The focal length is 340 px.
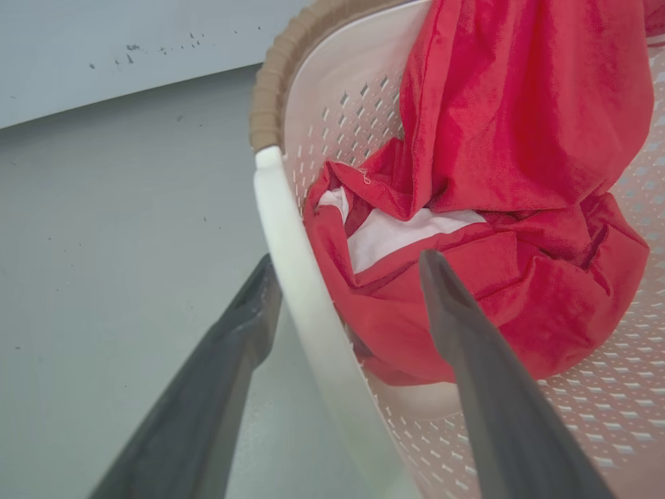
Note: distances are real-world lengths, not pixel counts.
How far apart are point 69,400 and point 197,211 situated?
0.525ft

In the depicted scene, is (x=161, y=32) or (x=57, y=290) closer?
(x=161, y=32)

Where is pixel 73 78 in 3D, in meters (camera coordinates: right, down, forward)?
(-0.177, -0.117, 0.236)

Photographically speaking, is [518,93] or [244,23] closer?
[518,93]

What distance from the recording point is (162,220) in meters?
0.274

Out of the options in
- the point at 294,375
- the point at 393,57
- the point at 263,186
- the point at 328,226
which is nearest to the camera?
the point at 263,186

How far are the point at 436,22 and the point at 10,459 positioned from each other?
1.253ft

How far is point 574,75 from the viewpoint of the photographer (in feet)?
0.574

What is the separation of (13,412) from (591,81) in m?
0.438

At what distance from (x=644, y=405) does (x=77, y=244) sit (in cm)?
38.8

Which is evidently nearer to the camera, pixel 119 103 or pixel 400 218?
pixel 400 218

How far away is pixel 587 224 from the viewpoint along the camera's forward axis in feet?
0.831

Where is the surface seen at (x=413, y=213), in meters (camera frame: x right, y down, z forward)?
(0.050, -0.022, 0.205)

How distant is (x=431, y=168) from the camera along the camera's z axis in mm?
203

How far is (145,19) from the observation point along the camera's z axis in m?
0.210

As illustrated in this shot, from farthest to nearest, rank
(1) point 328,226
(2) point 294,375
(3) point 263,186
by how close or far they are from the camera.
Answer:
(2) point 294,375 → (1) point 328,226 → (3) point 263,186

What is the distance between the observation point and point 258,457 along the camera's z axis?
0.796ft

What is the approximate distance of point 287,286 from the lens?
0.303ft

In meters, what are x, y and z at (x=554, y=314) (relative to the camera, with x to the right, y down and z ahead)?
(0.149, 0.044, 0.216)

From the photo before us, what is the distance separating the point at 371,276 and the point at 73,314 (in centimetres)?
22.2

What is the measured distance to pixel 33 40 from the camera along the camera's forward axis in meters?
0.199

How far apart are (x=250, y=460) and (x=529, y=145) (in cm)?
28.1

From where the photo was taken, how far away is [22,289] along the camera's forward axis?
0.862ft
